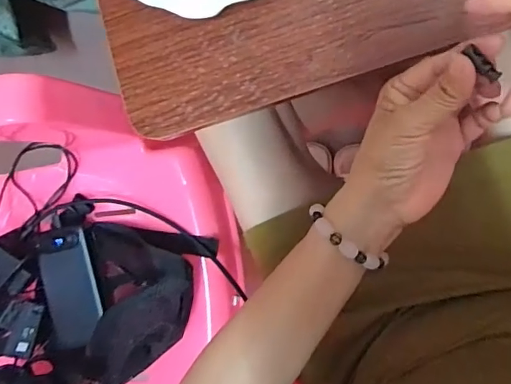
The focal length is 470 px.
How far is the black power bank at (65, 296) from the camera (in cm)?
62.0
